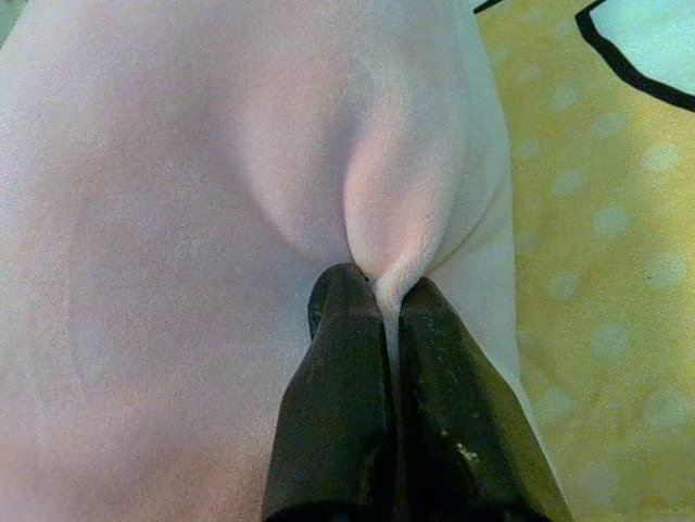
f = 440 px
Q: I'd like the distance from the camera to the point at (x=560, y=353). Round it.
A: 14 cm
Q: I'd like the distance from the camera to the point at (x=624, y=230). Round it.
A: 15 cm
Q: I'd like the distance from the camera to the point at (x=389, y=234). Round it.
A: 9 cm
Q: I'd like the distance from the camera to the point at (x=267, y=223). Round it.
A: 10 cm
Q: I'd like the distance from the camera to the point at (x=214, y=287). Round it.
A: 10 cm
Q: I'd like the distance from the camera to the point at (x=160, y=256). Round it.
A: 10 cm
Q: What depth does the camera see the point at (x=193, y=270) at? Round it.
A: 10 cm
